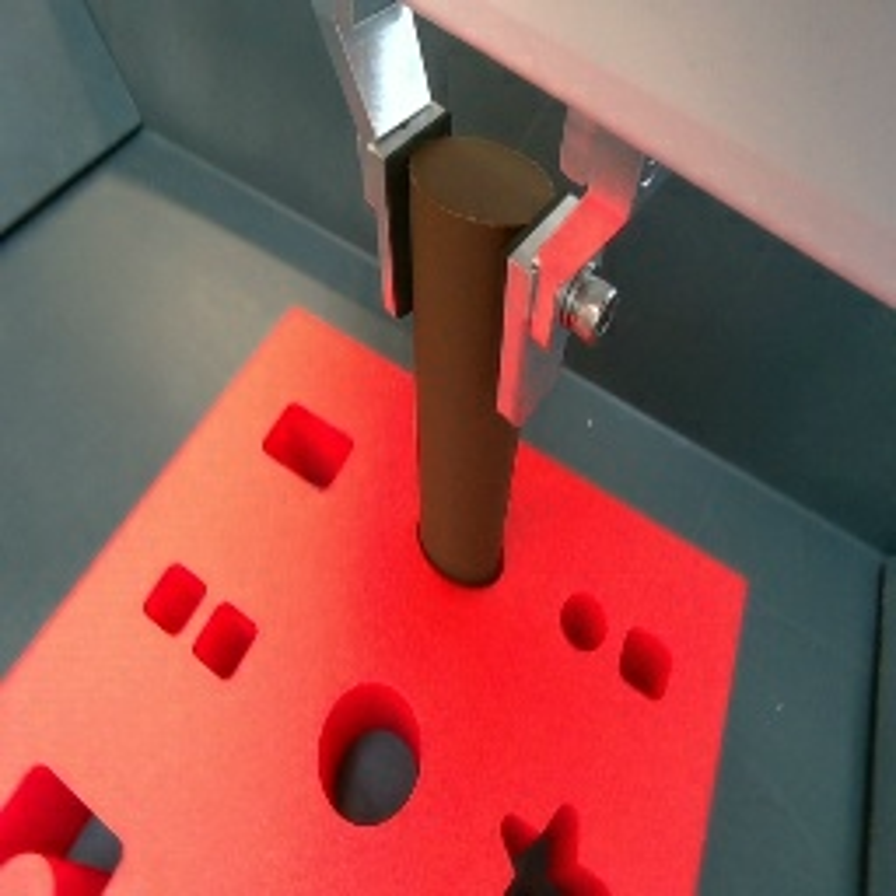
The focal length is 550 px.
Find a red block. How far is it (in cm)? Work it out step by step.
Position in the image: (271, 603)
Edge pixels: (64, 603), (740, 603)
Size in the image = 740 - 64 = 676 px
True size ≈ 26.2 cm
Depth = focal length * true size / size in the image = 550 * 26.2 / 676 = 21.3 cm
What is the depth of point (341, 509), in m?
0.227
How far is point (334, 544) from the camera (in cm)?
22.0
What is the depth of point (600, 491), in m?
0.238
